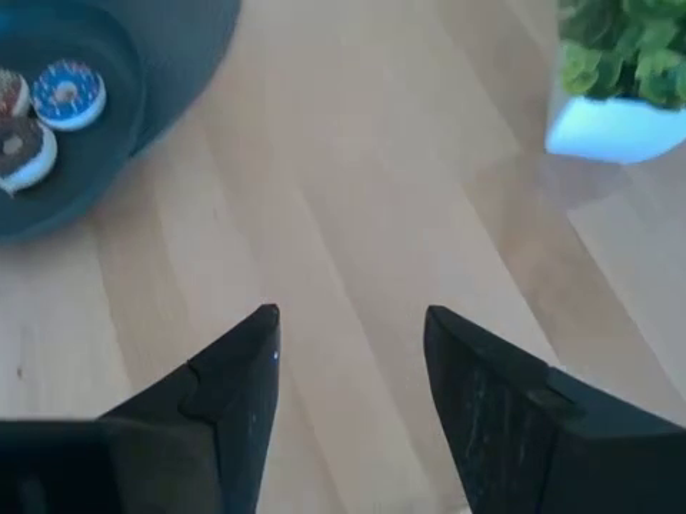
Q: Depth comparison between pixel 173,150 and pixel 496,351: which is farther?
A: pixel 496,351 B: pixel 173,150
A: B
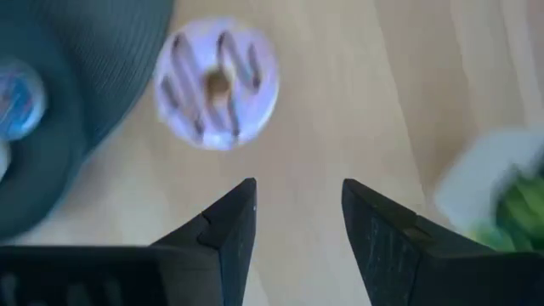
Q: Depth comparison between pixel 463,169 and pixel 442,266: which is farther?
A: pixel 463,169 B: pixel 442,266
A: A
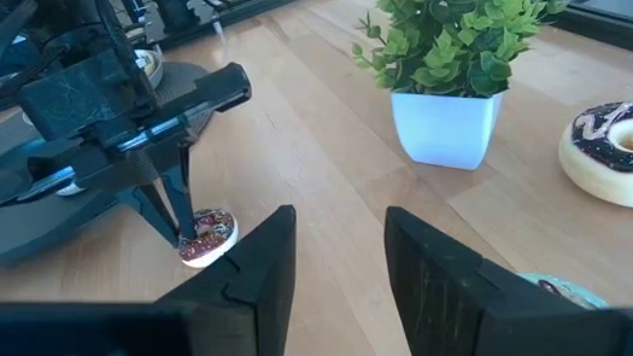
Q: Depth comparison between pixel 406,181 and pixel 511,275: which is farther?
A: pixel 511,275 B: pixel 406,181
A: B
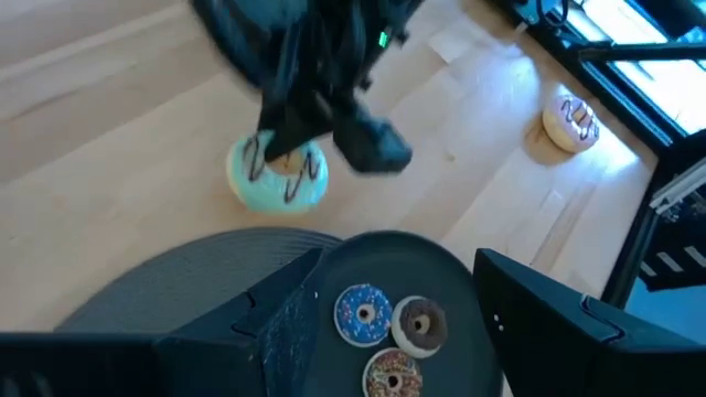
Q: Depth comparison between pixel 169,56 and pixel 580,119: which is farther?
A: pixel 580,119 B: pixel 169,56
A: A
